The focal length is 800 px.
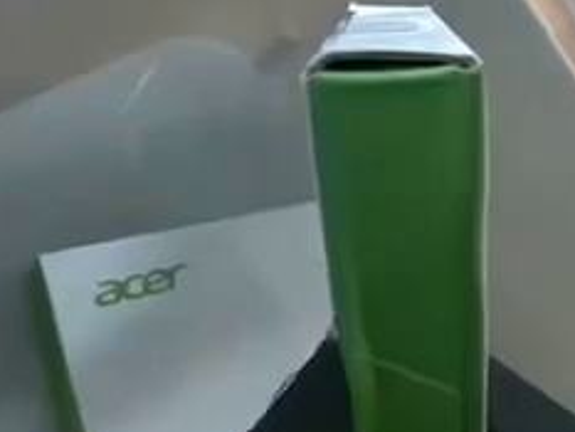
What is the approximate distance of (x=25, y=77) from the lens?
0.610ft

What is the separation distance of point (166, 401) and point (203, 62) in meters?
0.091

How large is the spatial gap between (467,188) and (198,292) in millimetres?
135

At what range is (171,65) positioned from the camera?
8.45 inches

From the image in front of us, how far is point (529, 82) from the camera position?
17.0cm

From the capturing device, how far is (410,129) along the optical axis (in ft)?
0.211

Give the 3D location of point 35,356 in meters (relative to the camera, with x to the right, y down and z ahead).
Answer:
(-0.056, 0.031, 0.182)

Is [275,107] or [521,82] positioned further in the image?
[275,107]

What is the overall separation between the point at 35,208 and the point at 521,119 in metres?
0.113

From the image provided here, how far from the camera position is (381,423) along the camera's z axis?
0.072 metres

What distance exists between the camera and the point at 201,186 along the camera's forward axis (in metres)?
0.210

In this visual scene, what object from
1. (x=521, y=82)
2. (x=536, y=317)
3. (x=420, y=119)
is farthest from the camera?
(x=536, y=317)

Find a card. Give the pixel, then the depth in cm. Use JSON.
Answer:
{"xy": [403, 267], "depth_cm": 6.8}

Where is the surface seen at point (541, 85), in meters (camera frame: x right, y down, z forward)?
(0.055, -0.028, 0.169)

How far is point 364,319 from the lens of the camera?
70 millimetres

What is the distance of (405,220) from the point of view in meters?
0.067

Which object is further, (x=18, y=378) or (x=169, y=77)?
(x=169, y=77)

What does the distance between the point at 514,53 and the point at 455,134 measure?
0.113 metres
